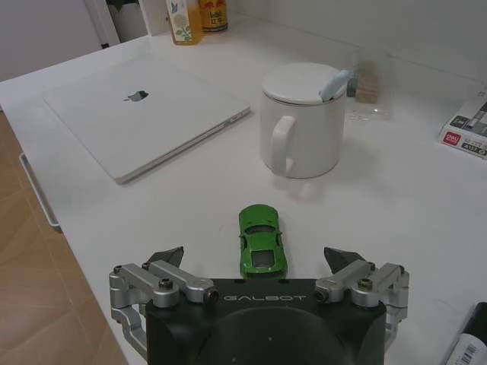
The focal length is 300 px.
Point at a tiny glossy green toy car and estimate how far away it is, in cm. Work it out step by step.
Position in the image: (260, 239)
Endpoints: (240, 241), (282, 240)
Span in pixels = sqrt((282 - 240)**2 + (241 - 240)**2) = 42 px
Real span ~ 3.5 cm
Distance from the camera = focal length * real span / span in pixels = 300 * 3.5 / 42 = 25.0 cm
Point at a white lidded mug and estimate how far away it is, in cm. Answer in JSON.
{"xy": [303, 119], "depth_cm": 27.5}
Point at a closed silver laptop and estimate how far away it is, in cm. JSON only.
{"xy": [145, 112], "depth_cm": 43.2}
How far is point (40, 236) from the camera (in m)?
1.25
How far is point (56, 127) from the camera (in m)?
0.44
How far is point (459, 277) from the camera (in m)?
0.24
